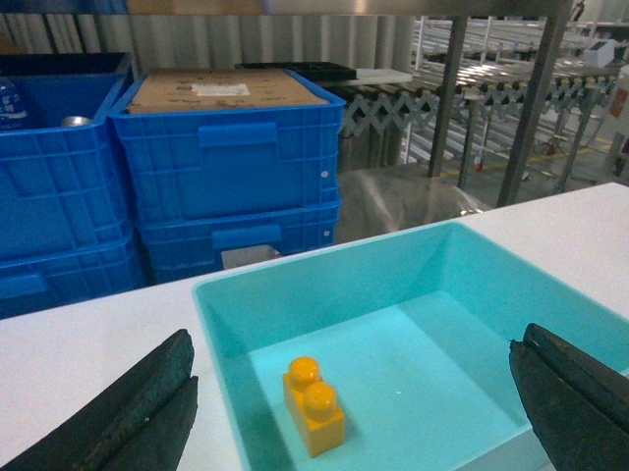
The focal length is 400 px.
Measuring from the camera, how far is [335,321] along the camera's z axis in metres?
0.47

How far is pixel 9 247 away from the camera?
0.49m

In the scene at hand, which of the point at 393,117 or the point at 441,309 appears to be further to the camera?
the point at 393,117

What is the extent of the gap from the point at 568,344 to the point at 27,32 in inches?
79.36

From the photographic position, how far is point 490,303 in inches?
18.09

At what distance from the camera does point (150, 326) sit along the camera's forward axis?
1.549 feet

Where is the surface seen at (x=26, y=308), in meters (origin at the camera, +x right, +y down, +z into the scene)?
(-0.400, 0.079, 0.532)

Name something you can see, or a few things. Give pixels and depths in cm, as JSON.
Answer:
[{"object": "blue box", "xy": [324, 257], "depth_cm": 42.5}]

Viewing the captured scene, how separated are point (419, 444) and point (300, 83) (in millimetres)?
647

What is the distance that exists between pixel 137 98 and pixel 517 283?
0.57 m

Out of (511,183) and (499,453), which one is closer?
(499,453)

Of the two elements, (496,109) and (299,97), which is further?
(496,109)

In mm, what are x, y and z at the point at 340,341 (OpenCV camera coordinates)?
(16, 104, 447)

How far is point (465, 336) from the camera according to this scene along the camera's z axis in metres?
0.46

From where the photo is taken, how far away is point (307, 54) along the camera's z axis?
78.79 inches

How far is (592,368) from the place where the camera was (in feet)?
0.27

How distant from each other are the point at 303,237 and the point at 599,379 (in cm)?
59.4

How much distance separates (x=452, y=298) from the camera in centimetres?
51.2
